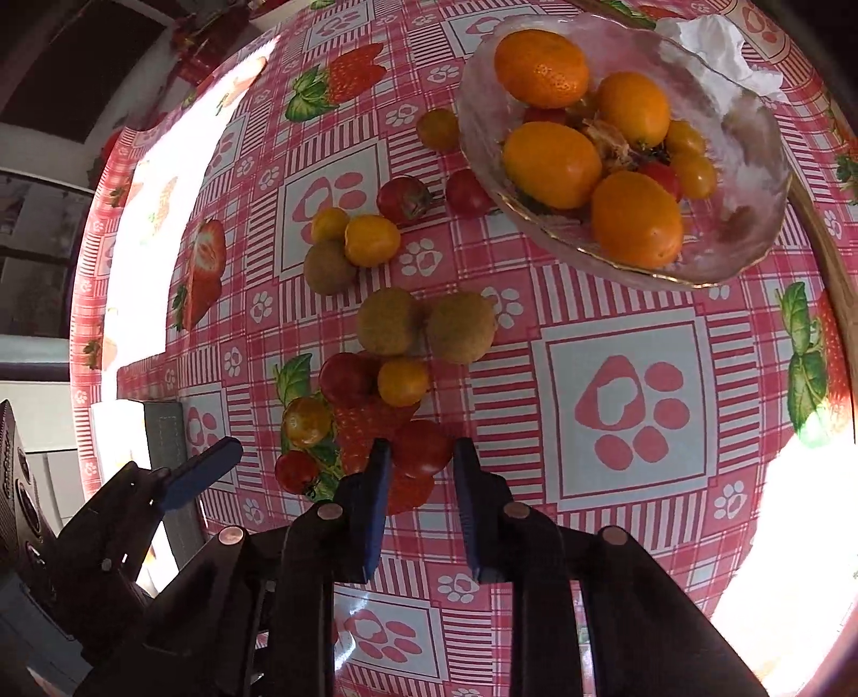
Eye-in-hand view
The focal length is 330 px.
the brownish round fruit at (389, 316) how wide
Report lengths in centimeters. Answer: Somewhere near 2.5 centimeters.
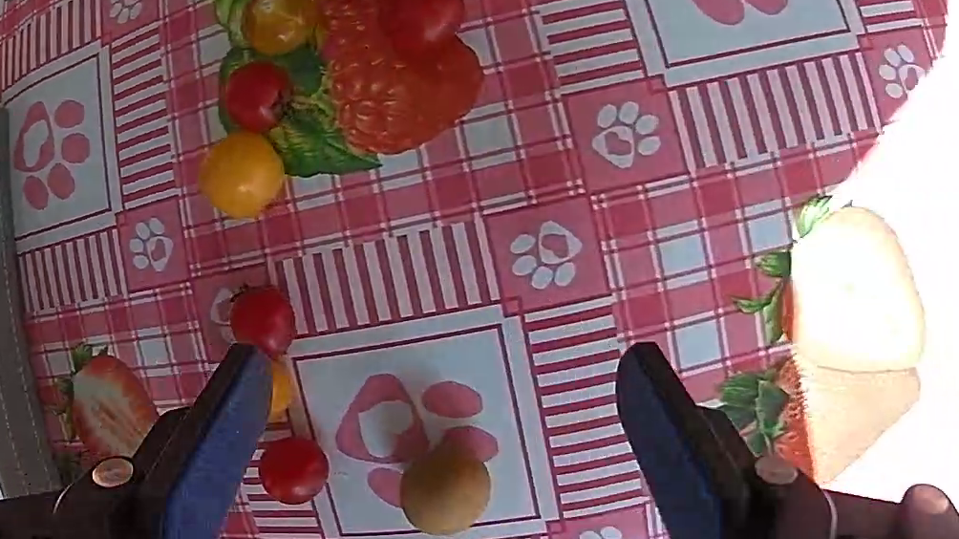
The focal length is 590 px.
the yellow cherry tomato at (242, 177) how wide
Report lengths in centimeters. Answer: Somewhere near 2.4 centimeters.
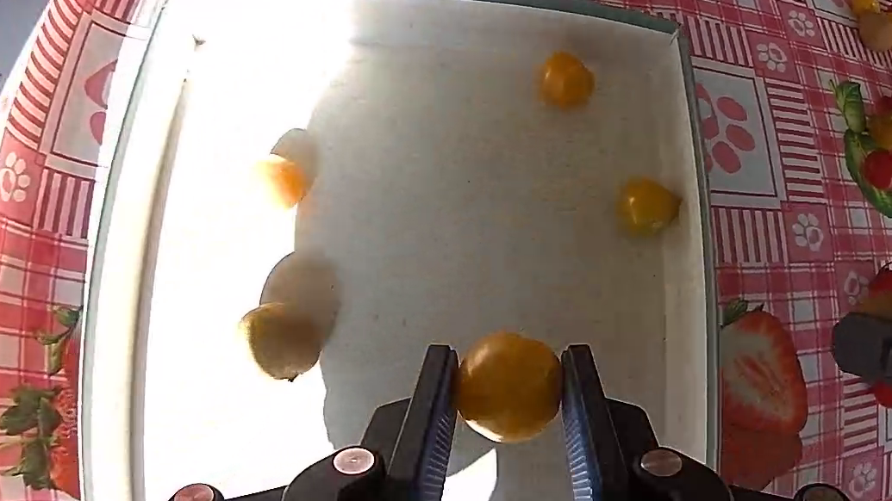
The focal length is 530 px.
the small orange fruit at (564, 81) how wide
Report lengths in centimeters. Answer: Somewhere near 2.2 centimeters.
